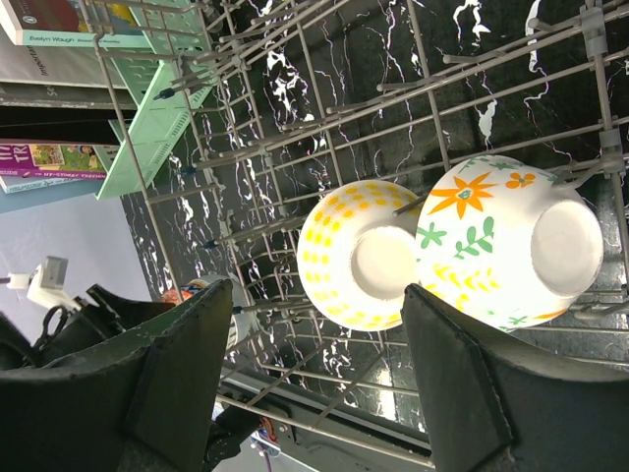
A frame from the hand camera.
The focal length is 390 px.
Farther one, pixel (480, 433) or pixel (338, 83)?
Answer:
pixel (338, 83)
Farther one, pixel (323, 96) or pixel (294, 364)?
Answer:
pixel (294, 364)
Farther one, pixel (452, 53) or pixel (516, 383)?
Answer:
pixel (452, 53)
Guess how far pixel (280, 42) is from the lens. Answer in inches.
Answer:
16 in
